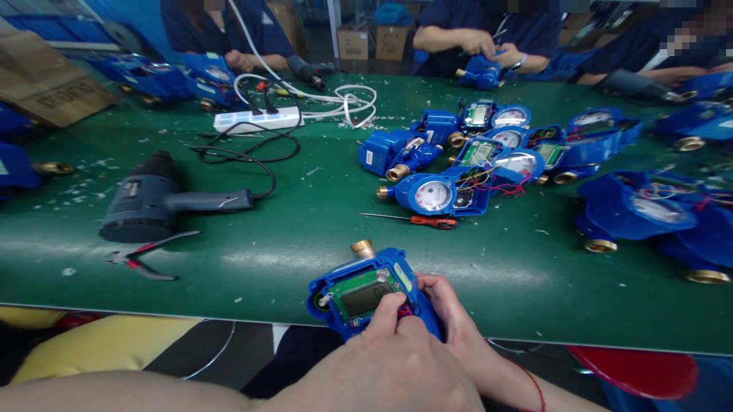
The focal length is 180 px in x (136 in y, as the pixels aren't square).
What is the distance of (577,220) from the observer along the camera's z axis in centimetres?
34.3

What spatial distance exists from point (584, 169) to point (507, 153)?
0.212 m

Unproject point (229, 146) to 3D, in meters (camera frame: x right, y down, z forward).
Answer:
(-0.368, -0.215, 0.476)

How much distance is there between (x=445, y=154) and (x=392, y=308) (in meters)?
0.459

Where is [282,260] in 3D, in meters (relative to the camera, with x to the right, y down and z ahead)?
(-0.143, 0.114, 0.296)

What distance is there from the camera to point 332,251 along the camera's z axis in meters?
0.307

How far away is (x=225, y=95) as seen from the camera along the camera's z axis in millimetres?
548

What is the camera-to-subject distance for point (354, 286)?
0.166 meters

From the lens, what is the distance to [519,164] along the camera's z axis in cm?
33.9

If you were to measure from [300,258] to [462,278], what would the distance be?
261 mm

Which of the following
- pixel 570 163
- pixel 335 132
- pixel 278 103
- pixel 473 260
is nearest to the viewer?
pixel 473 260

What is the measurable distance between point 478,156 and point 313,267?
0.393 m

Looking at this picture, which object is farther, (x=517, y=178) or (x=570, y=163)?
(x=570, y=163)

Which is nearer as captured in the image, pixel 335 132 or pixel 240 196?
pixel 240 196

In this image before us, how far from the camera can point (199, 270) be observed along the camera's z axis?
28.5cm

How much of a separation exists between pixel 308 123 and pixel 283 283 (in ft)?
1.916

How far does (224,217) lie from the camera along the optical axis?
0.347 meters

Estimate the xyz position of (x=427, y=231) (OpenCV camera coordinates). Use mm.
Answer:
(104, 57, 333)

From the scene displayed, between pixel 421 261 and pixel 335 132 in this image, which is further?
pixel 335 132

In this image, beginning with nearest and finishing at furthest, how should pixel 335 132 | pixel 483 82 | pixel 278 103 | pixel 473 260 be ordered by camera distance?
pixel 473 260
pixel 335 132
pixel 278 103
pixel 483 82

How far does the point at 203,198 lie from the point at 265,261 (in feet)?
0.620

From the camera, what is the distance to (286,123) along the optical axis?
51.7 centimetres

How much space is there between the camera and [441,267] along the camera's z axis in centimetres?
29.5
